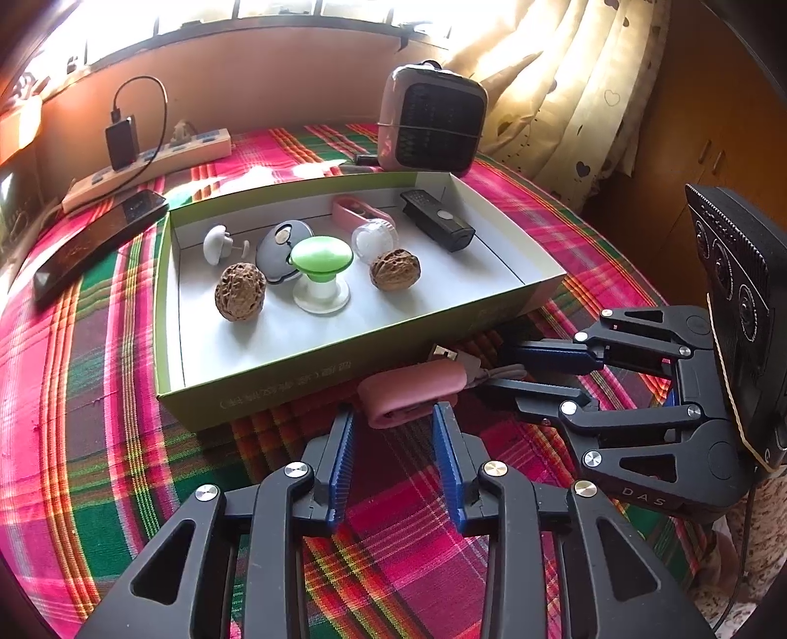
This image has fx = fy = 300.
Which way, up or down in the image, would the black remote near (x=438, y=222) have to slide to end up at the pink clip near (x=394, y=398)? Down.
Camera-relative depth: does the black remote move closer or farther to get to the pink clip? Closer.
